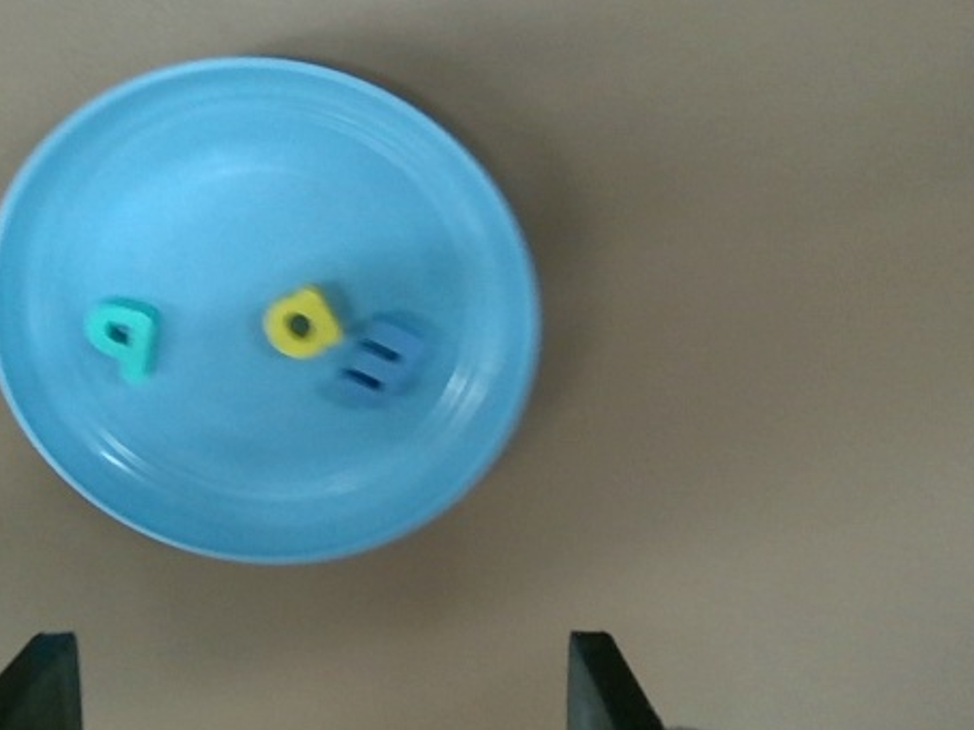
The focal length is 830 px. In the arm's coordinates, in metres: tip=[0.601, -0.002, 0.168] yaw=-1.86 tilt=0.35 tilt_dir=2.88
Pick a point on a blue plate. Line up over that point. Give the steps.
Blue plate: at (217, 187)
Going straight down, the gripper lands at: (344, 311)
Gap right in the picture ≈ -0.044 m
Gap up in the picture ≈ 0.050 m
Picture right, in the arm's axes = (cos(yaw), sin(yaw)) = (cos(-1.86), sin(-1.86)) = (-0.285, -0.958)
Picture up, in the arm's axes = (-sin(yaw), cos(yaw)) = (0.958, -0.285)
Move = gap right × picture right + gap up × picture up = -0.044 × (-0.285, -0.958) + 0.050 × (0.958, -0.285) = (0.060, 0.028) m
New position = tip + move = (0.601, -0.002) + (0.060, 0.028) = (0.661, 0.026) m
Length of the move = √(0.060² + 0.028²) = 0.066 m
Lined up to begin with (within 0.02 m)? 0.066 ≥ 0.02, so no
